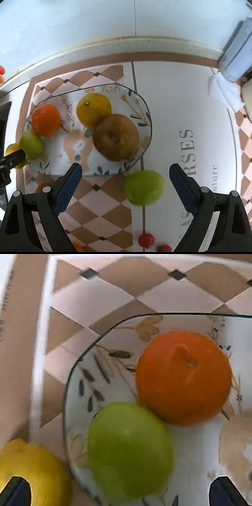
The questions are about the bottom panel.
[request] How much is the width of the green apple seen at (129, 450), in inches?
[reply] around 2.0 in
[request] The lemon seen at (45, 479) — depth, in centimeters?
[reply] around 14.7 cm
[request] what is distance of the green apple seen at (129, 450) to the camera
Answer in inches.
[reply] around 5.7 in
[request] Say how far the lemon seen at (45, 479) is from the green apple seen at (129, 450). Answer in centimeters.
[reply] around 5.2 cm
